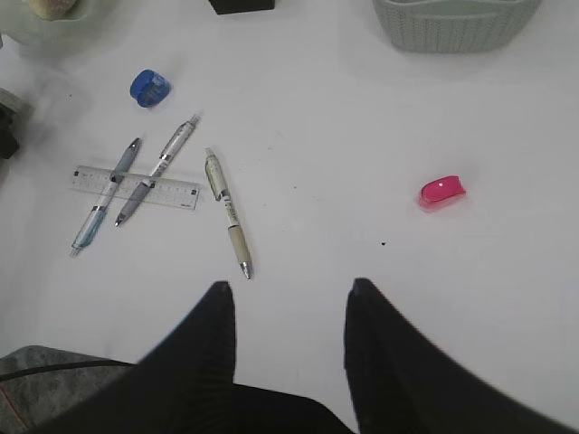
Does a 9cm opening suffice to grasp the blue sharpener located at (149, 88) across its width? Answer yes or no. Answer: Yes
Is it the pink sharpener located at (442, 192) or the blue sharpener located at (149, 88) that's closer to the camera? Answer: pink sharpener
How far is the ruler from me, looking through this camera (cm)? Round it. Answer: 49
